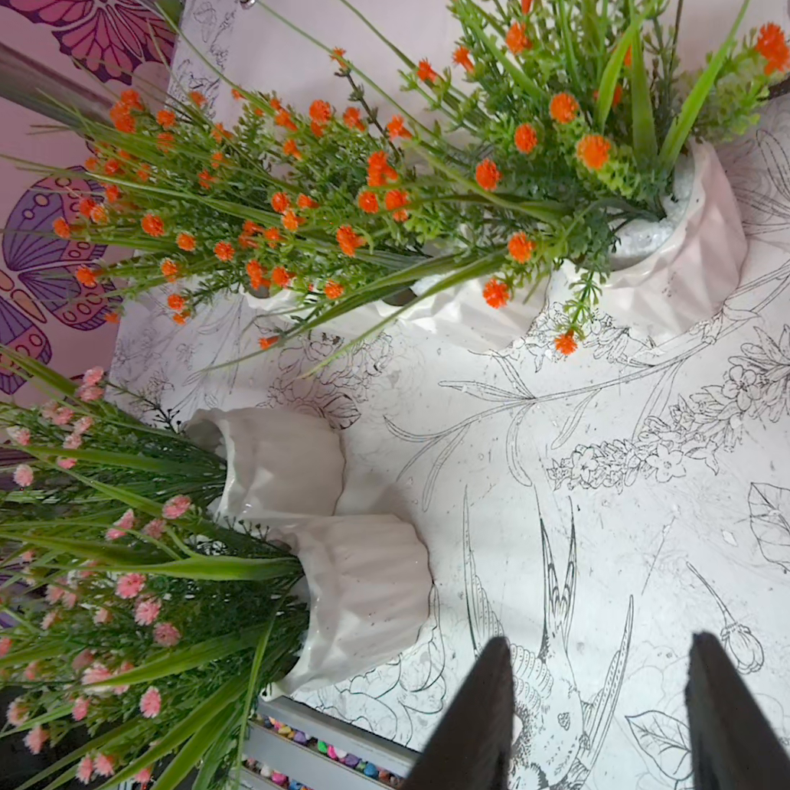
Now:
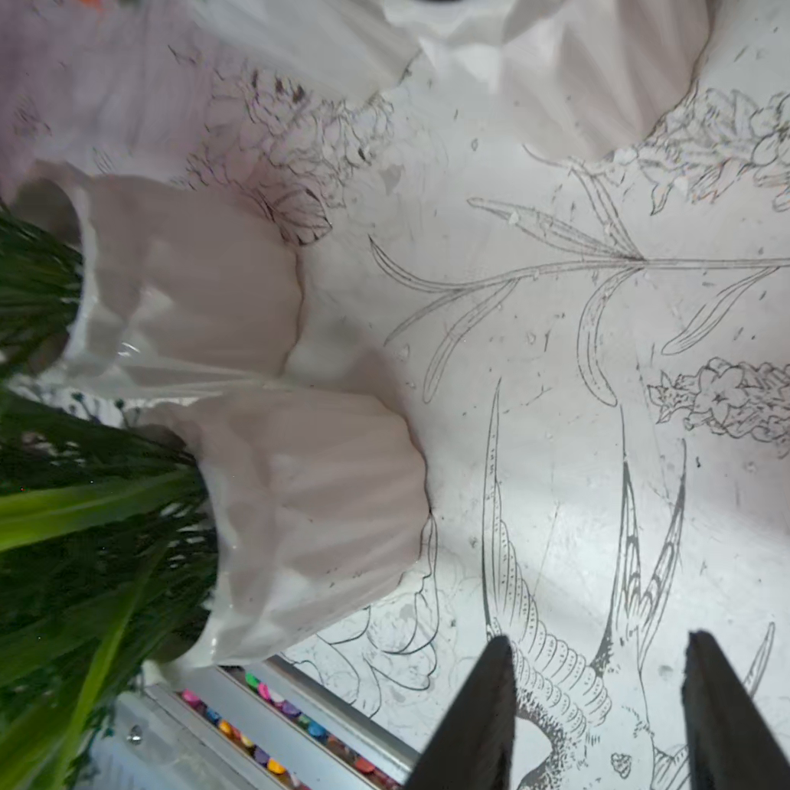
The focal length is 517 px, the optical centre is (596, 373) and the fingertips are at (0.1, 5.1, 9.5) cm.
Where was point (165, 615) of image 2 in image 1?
[284, 639]
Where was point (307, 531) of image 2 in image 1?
[357, 588]
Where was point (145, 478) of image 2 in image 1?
[272, 561]
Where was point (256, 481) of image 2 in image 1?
[327, 560]
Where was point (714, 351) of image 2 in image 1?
[577, 441]
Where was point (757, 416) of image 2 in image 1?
[604, 473]
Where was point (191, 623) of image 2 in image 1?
[296, 649]
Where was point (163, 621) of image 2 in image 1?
[283, 643]
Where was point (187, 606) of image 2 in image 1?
[293, 639]
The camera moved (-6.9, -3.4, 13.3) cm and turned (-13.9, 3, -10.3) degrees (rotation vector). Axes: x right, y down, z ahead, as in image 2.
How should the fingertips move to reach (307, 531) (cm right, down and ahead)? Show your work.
Same point in image 1: (357, 588)
Lens distortion: small, but non-square pixels can throw off triangulation
Depth: about 17.2 cm
Right of the camera: about -9.6 cm
Down from the camera: about 4.9 cm
From the fingertips = (right, down, depth) - fingertips = (-9.6, 4.9, 17.2) - (0.1, 5.1, 9.5) = (-9.7, -0.2, 7.7) cm
Would the fingertips close on that exact spot? no
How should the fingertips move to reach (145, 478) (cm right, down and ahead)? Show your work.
Same point in image 1: (272, 561)
Lens distortion: small, but non-square pixels can throw off triangulation
Depth: about 14.4 cm
Right of the camera: about -12.6 cm
Down from the camera: about 2.7 cm
From the fingertips = (right, down, depth) - fingertips = (-12.6, 2.7, 14.4) - (0.1, 5.1, 9.5) = (-12.7, -2.4, 4.9) cm
Would the fingertips close on that exact spot? no
